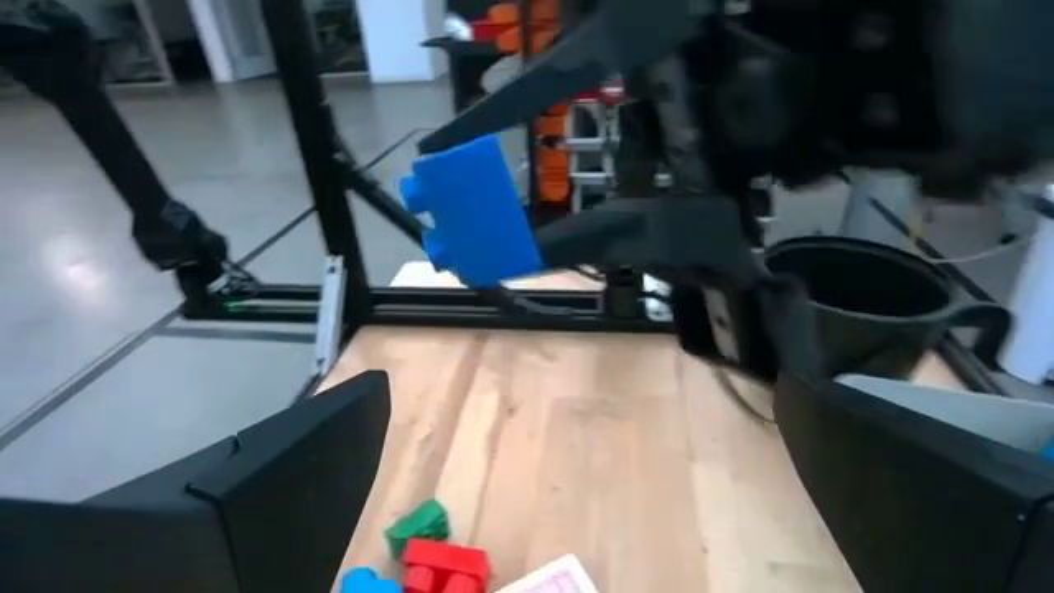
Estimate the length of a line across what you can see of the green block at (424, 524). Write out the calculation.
Actual size ≈ 5.0 cm
Edges: (387, 541), (447, 515)
Size in pixels = √((447 − 387)² + (541 − 515)²) = 65 px
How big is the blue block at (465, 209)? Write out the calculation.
Actual size ≈ 3.1 cm
Edges: (444, 152), (492, 283)
Size in pixels = √((492 − 444)² + (283 − 152)²) = 140 px
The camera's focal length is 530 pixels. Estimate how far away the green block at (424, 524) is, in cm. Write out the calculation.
Distance = focal length × actual size ÷ size in pixels = 530 × 5.0 ÷ 65 = 40.8 cm
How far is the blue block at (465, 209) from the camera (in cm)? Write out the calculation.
Distance = focal length × actual size ÷ size in pixels = 530 × 3.1 ÷ 140 = 11.7 cm
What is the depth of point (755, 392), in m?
0.576
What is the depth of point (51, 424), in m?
1.823
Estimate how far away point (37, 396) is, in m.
1.956
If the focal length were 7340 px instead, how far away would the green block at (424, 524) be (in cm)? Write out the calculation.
Distance = focal length × actual size ÷ size in pixels = 7340 × 5.0 ÷ 65 = 564.6 cm
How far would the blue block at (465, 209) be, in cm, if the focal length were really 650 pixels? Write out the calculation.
Distance = focal length × actual size ÷ size in pixels = 650 × 3.1 ÷ 140 = 14.4 cm
